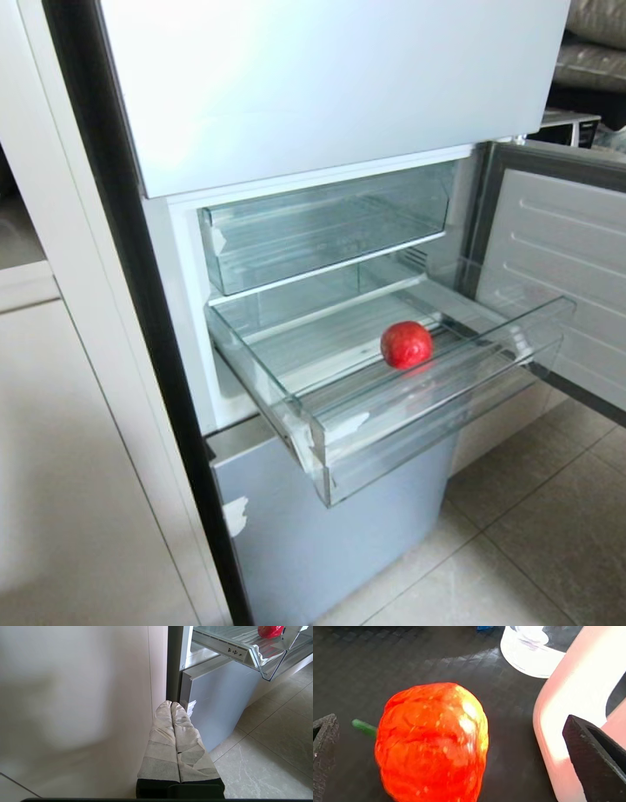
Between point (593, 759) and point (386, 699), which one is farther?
point (386, 699)

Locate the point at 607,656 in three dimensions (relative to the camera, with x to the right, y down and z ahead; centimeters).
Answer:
(7.8, -3.3, 19.4)

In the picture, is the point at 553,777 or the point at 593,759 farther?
the point at 553,777

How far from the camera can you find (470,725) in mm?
161

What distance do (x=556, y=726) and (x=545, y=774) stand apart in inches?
1.45

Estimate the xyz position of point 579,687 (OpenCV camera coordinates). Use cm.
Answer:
(6.9, -1.7, 21.3)

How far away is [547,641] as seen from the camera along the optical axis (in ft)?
0.853

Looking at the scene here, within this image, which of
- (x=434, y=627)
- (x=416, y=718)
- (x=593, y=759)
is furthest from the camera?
(x=434, y=627)

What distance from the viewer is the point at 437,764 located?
0.148 m

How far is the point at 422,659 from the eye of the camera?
10.80 inches

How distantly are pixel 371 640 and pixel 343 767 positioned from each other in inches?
4.89

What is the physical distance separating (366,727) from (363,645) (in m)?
0.085

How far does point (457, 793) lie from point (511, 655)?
163 millimetres

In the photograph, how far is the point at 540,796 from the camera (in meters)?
0.225

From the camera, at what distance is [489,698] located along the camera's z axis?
0.265 m

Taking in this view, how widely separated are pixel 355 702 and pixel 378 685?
0.081 feet

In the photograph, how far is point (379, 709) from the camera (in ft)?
0.782

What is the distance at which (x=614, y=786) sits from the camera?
3.62 inches

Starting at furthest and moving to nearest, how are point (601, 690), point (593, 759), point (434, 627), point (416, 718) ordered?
point (434, 627)
point (601, 690)
point (416, 718)
point (593, 759)

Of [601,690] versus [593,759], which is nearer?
[593,759]

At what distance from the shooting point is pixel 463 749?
0.155 m

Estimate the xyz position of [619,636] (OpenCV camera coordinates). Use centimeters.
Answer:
(8.0, -4.2, 18.4)

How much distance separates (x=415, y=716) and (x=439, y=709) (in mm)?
12
